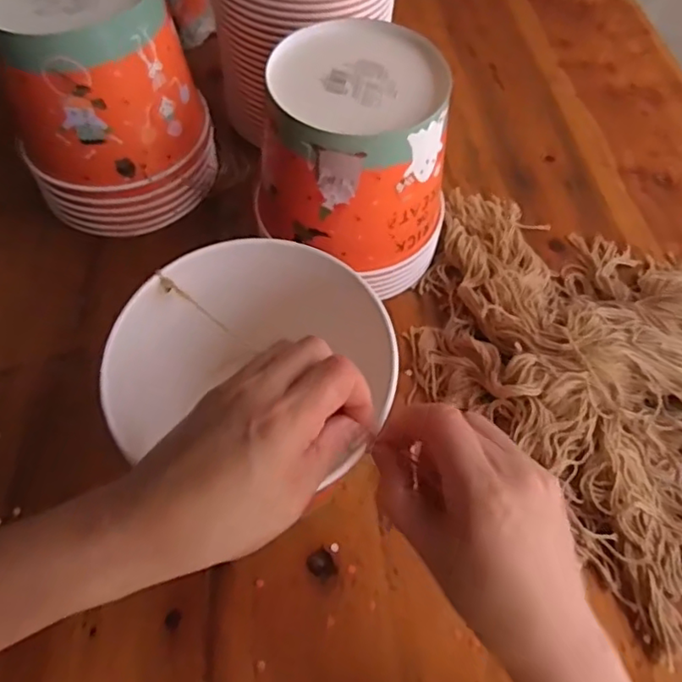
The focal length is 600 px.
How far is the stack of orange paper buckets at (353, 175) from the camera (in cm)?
48.2
